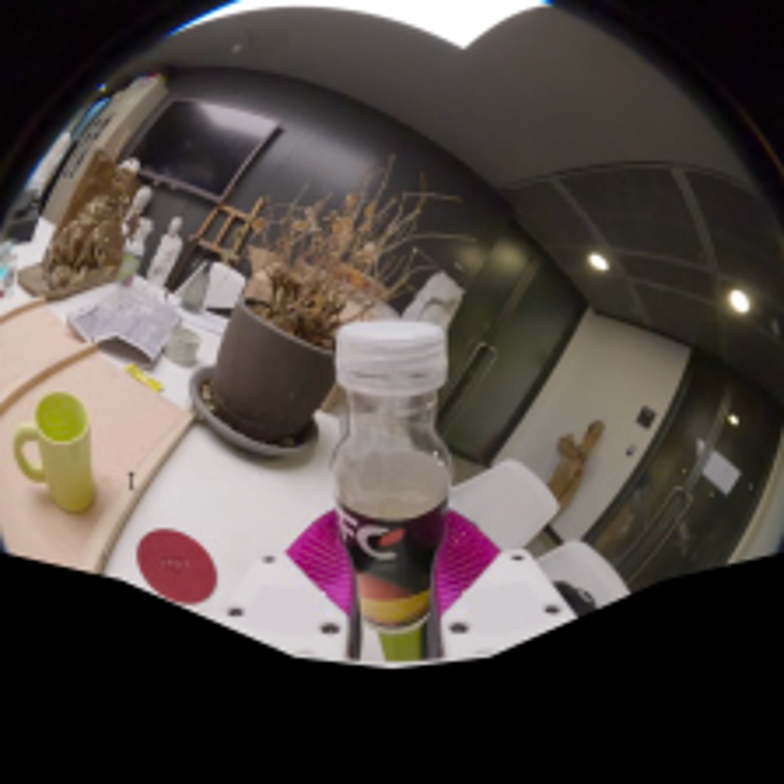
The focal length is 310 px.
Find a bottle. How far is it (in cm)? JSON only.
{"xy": [390, 467], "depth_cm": 9.5}
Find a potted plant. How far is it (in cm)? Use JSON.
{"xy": [316, 271], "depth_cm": 49.1}
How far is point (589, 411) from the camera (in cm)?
314.0
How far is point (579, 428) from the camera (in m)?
3.177
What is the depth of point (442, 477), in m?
0.101
